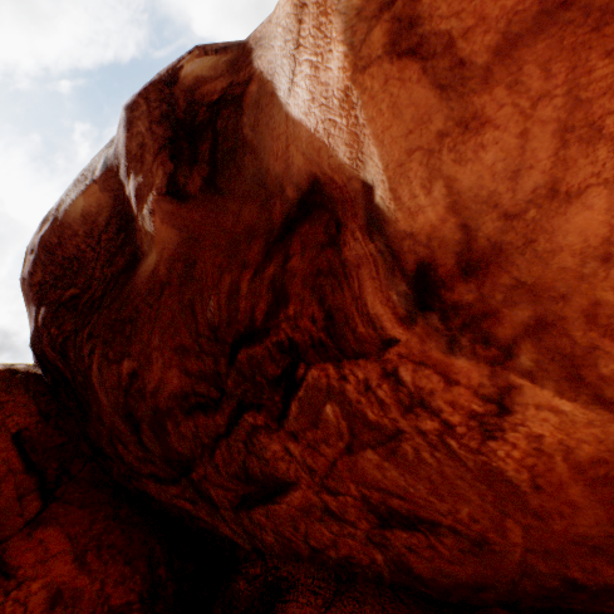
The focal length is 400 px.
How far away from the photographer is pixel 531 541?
17.8ft

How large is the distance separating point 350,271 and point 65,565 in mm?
8607

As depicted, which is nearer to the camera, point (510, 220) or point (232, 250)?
point (510, 220)

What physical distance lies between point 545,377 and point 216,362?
463 cm

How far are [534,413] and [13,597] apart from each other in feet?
31.5

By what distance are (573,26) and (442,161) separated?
56.4 inches

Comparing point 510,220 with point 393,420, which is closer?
point 510,220

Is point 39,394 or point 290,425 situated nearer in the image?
point 290,425

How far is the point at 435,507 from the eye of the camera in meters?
5.68

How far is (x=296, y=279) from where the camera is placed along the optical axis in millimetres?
5878

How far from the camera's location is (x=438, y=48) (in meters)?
3.87

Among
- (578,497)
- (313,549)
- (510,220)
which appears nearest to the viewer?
(510,220)

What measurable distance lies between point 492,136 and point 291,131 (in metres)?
2.97

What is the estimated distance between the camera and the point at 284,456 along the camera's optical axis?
6.48m

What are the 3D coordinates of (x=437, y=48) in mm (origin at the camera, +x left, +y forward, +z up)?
(-1288, 3874, 2580)

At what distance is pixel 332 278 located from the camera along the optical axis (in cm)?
565

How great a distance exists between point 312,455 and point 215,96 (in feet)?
21.2

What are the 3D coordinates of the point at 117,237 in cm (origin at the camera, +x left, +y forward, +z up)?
(471, 961, 174)

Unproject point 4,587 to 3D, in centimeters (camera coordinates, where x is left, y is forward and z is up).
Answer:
(579, 780, -530)

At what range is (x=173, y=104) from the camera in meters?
7.59

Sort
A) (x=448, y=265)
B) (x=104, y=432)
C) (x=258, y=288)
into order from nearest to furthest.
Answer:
(x=448, y=265), (x=258, y=288), (x=104, y=432)

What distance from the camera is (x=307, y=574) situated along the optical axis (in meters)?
7.37

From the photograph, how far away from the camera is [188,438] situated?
25.4 ft
